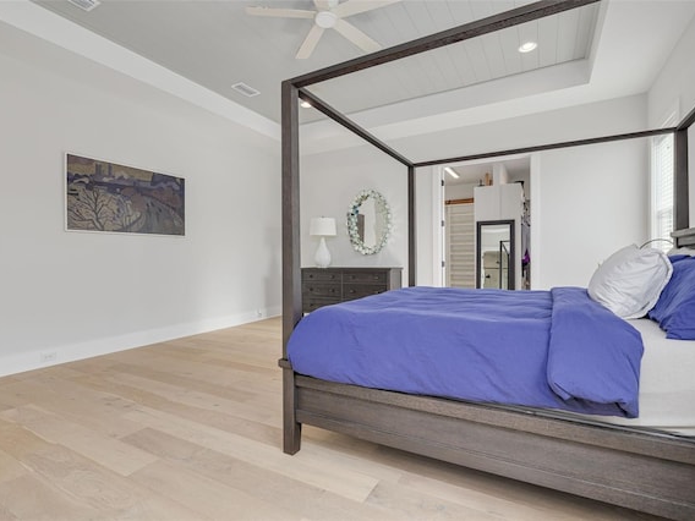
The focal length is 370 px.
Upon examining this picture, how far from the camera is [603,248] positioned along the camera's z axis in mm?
3901

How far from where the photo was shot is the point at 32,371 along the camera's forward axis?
10.2 feet

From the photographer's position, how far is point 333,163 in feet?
18.7

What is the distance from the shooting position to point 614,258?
173 centimetres

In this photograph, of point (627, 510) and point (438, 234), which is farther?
point (438, 234)

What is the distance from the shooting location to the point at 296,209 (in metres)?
1.74

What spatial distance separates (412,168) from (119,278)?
318cm

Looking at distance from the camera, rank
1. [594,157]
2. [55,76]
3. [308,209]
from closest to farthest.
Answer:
[55,76]
[594,157]
[308,209]

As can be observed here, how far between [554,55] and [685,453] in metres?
3.54

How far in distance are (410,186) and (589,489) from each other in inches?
103

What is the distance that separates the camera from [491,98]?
3.95 metres

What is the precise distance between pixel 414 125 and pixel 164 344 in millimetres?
3890

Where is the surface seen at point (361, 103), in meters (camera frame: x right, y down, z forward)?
(0.18, -1.96, 4.61)

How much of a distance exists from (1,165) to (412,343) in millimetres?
3601

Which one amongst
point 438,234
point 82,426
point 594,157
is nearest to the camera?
point 82,426

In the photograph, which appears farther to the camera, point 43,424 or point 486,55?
point 486,55

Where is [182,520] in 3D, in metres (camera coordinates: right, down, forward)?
(-0.59, 0.94, 1.34)

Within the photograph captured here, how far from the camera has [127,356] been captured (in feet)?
11.8

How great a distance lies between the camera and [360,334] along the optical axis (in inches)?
62.8

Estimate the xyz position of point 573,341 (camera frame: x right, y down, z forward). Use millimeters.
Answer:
(735, 265, 1199)

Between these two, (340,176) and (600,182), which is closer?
(600,182)

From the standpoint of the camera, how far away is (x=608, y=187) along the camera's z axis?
3864mm

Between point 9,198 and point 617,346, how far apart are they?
4181 millimetres
